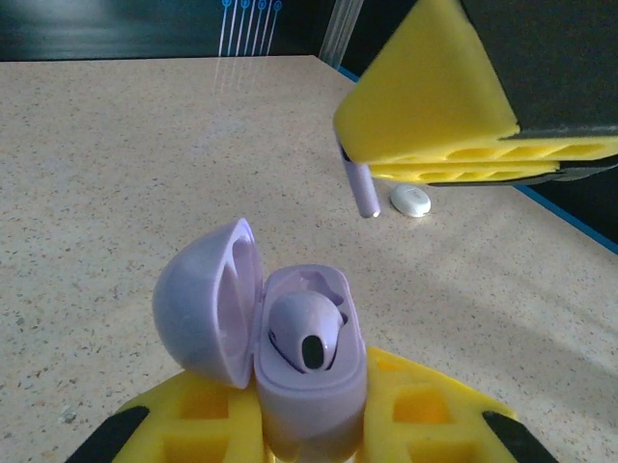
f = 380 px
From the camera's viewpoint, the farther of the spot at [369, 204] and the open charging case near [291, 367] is the spot at [369, 204].
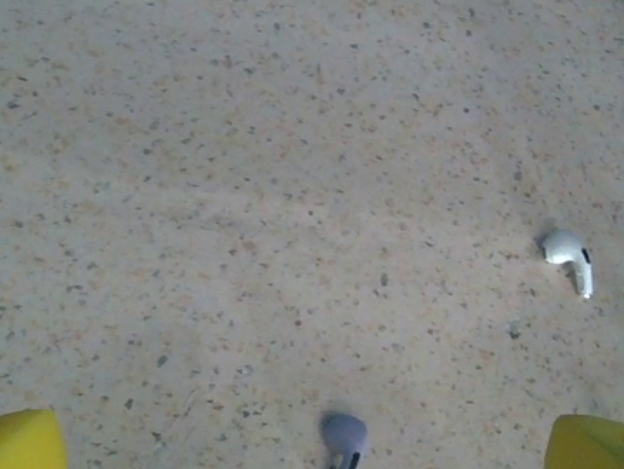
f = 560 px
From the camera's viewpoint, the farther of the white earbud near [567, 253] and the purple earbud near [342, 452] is the white earbud.
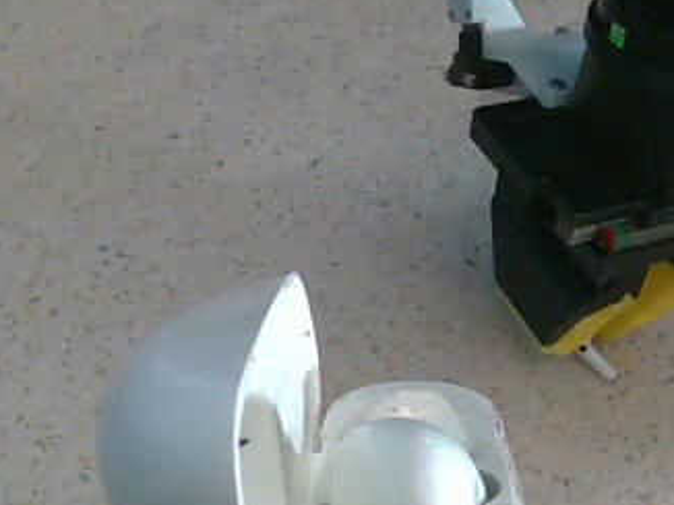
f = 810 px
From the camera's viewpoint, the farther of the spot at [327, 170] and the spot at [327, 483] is the spot at [327, 170].
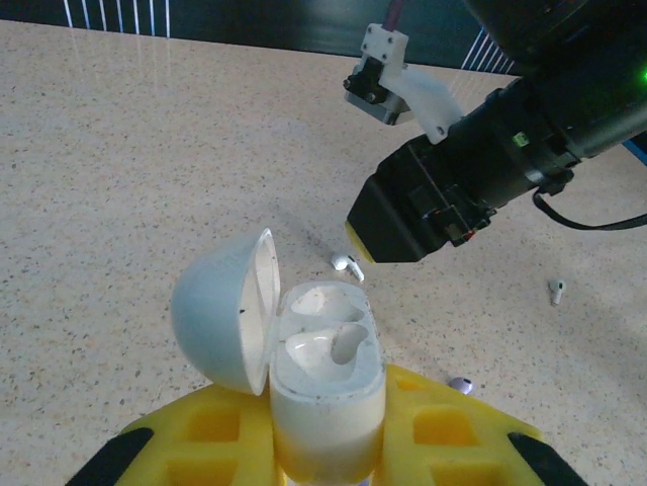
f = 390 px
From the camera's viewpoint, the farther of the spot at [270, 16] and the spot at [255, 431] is the spot at [270, 16].
